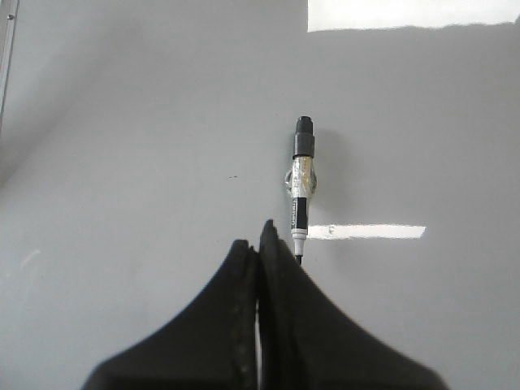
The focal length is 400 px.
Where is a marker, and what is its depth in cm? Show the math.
Pixel: (301, 180)
Edges: (298, 120), (304, 240)
Span in the image = √((304 − 298)² + (240 − 120)²) = 120 px
Actual span ≈ 11.3 cm
Distance = focal length × actual span / span in the image = 400 × 11.3 / 120 = 37.7 cm
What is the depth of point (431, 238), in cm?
36.9
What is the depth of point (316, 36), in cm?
41.1
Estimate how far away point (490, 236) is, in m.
0.37
